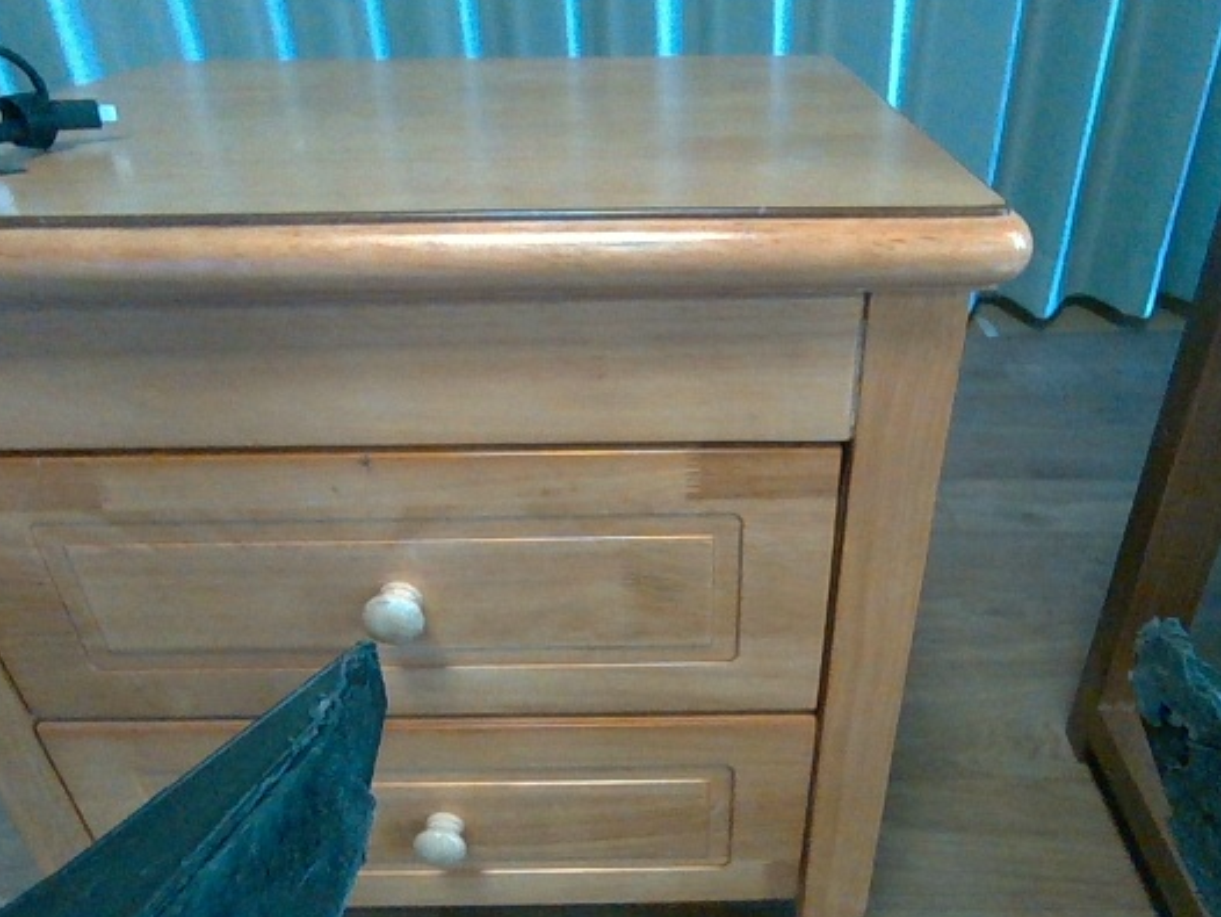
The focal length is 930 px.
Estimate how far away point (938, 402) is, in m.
0.350
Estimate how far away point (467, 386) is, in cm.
34.2
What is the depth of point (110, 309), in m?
0.323
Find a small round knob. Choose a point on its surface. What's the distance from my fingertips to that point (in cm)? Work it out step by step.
Where the fingertips would meet: pixel (742, 666), depth ≈ 10.0 cm
Small round knob: pixel (393, 616), depth ≈ 37.9 cm
Forward = object depth - fingertip depth = 37.9 - 10.0 = 27.9 cm
Right of the fingertips ≈ -12.2 cm
Down from the fingertips ≈ 4.2 cm
Straight-line distance = sqrt(forward^2 + right^2 + down^2) = sqrt(27.9^2 + (-12.2)^2 + 4.2^2) = 30.7 cm
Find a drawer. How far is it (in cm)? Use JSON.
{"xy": [588, 581], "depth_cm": 39.4}
